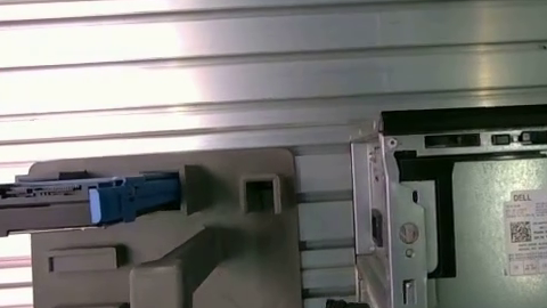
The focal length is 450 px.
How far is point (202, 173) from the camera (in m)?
0.372
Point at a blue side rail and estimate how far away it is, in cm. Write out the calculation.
Position in the image: (26, 205)
Endpoints: (65, 177), (70, 227)
Apparent size = √((70 − 65)² + (227 − 177)²) = 50 px
True size ≈ 2.6 cm
Distance = focal length × true size ÷ apparent size = 450 × 2.6 ÷ 50 = 23.4 cm
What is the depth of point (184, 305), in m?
0.233
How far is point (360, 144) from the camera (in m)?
0.370
